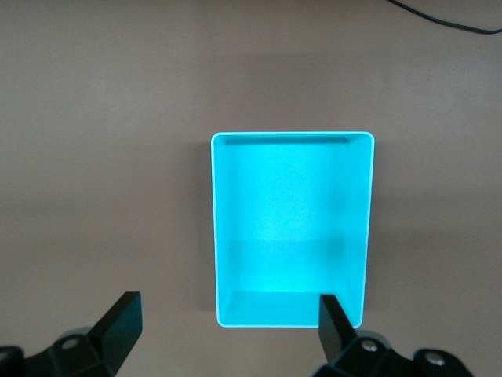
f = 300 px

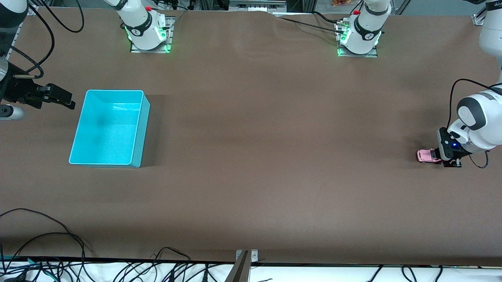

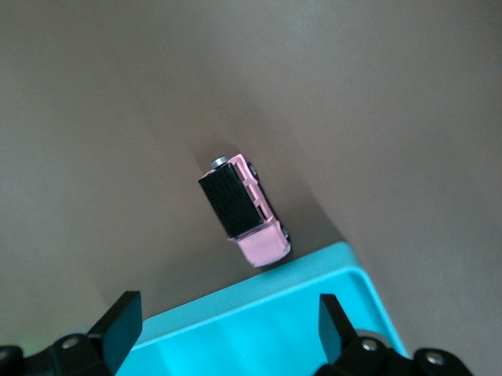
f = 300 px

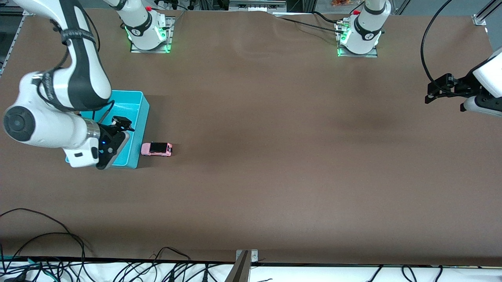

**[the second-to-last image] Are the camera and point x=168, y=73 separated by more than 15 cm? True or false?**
true

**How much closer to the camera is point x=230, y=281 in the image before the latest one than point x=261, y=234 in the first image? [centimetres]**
19.2 cm

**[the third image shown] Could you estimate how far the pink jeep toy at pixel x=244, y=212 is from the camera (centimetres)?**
31.5 cm

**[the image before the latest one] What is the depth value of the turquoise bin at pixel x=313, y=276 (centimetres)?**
26.9 cm

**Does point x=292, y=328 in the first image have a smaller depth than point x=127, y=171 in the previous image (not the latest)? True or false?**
false

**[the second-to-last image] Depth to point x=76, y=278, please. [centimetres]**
43.7 cm

